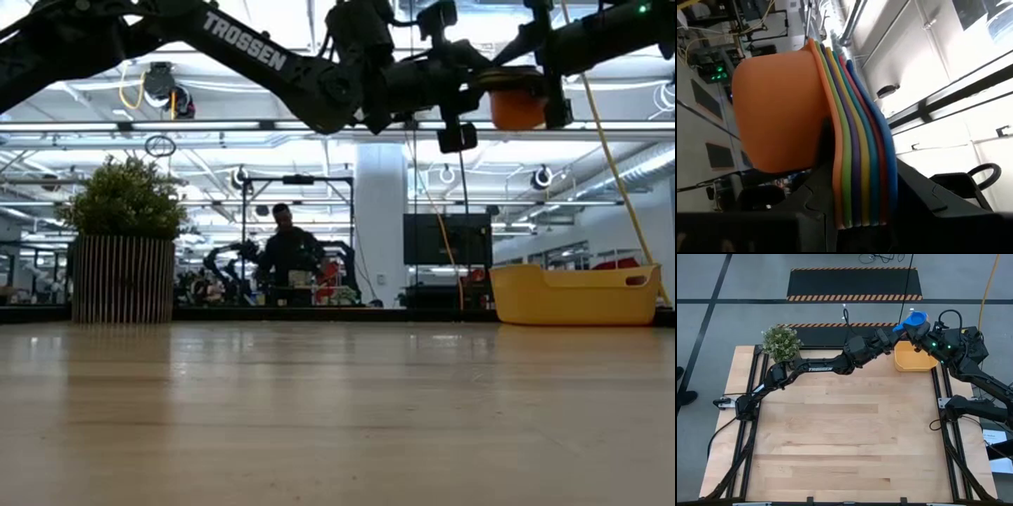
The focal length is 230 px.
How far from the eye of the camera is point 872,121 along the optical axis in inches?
3.79

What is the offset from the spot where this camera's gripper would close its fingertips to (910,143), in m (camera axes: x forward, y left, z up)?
(3.618, -1.066, -0.274)

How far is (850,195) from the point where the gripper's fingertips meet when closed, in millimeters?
31

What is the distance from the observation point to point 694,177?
7.740ft

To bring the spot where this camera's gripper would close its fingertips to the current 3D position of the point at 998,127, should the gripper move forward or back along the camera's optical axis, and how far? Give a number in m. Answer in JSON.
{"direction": "forward", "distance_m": 2.010}

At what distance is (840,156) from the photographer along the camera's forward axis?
85 millimetres

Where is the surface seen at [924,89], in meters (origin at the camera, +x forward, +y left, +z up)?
(3.060, -1.071, 0.494)

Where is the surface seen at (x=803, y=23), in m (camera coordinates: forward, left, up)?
(4.372, 0.802, 1.976)

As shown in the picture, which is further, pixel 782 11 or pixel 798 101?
pixel 782 11

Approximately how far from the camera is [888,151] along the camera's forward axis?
8.6 centimetres

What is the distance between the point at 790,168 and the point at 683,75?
3.35m

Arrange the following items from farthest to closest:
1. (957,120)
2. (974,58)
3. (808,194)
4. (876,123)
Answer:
(957,120), (974,58), (876,123), (808,194)

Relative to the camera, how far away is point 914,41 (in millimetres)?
3032

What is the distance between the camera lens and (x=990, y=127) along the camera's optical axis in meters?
2.20

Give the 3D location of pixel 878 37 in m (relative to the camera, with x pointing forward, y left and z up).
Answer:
(3.788, -0.567, 1.475)

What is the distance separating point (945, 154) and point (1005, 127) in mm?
1031

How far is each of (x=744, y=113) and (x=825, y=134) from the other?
0.136ft

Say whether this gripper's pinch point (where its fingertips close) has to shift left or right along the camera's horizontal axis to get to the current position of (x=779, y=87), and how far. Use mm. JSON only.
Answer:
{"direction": "left", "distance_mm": 42}

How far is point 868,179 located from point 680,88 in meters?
3.19

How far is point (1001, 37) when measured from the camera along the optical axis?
6.065 feet

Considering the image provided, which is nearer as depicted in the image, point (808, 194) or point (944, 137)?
point (808, 194)

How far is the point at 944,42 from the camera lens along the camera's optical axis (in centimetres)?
250.5

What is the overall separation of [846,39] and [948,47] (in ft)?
7.38

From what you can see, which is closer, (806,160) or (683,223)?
(683,223)

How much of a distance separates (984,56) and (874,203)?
8.009 feet

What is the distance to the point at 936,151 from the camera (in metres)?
3.17

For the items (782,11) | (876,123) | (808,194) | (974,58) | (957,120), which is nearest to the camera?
(808,194)
